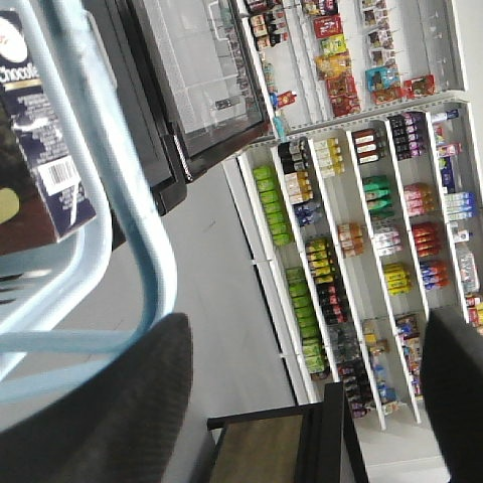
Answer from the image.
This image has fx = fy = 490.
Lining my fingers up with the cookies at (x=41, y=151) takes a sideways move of 137 millimetres to the left.
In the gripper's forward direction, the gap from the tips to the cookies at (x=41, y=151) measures 156 millimetres.
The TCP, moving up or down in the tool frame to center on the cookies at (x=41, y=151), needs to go 10 millimetres up.
